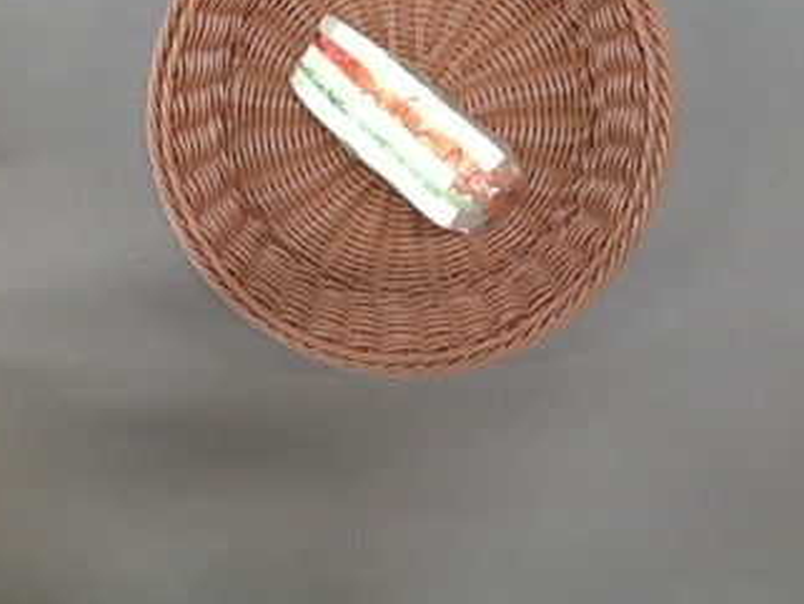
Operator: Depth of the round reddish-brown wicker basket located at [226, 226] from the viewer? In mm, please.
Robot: 585 mm
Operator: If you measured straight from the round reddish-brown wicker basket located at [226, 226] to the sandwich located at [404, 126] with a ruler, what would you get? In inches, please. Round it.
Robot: 5 in
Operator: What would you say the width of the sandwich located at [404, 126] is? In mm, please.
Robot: 51 mm
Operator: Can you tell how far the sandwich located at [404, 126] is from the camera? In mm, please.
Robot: 499 mm
